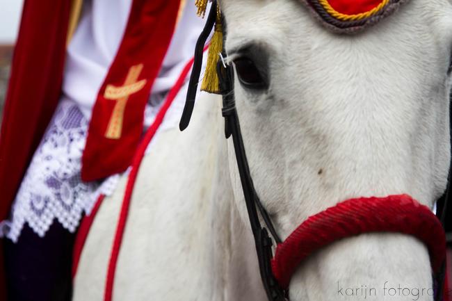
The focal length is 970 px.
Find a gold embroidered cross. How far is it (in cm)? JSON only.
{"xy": [122, 100], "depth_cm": 141.9}
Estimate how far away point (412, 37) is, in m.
0.951
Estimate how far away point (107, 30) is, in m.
1.563
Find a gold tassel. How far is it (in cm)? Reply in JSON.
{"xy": [213, 60], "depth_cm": 112.8}
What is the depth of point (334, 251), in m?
0.917
